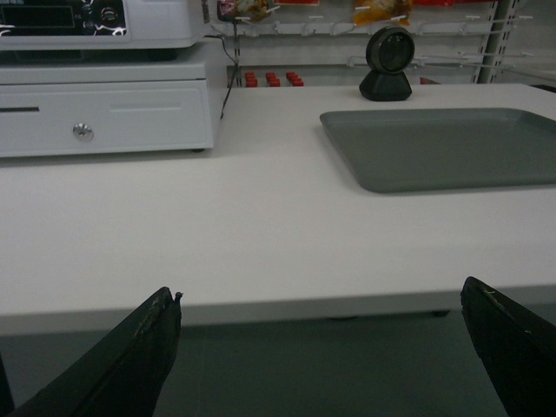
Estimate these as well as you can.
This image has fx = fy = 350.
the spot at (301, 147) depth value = 50.5 centimetres
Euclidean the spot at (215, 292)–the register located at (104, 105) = 29.5 centimetres
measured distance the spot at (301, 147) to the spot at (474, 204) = 24.1 centimetres
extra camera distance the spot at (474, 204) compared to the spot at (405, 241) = 5.4 centimetres
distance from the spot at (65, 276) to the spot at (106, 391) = 23.7 centimetres
